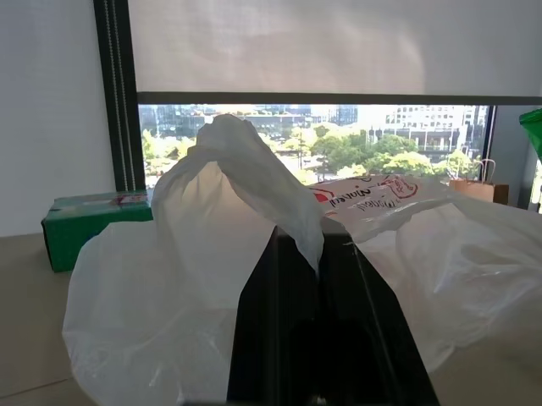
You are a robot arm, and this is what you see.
Q1. How far does the point at (445, 76) lie from the point of view of this shot? (Unit: millimeters)
A1. 916

Q2. How far does the point at (96, 76) lie from the point of view of this shot? (Unit: millimeters)
A2. 647

Q3. How far does the point at (356, 288) lie from the point of view of this shot? (Unit: millimeters)
A3. 65

Q4. How far does the point at (196, 63) lie from the point of view of this shot? (Unit: millimeters)
A4. 726

Q5. How far does the point at (184, 35) lie from the point of view of this shot? (Unit: millimeters)
A5. 709

Q6. How far does the point at (147, 74) lie from the point of view of this shot? (Unit: millimeters)
A6. 692

Q7. What depth does the camera see the point at (368, 50) at? (Unit: millimeters)
A7. 845

Q8. Using depth, how far is the point at (356, 288) from the point at (368, 50)? (Unit: millimeters)
A8. 913

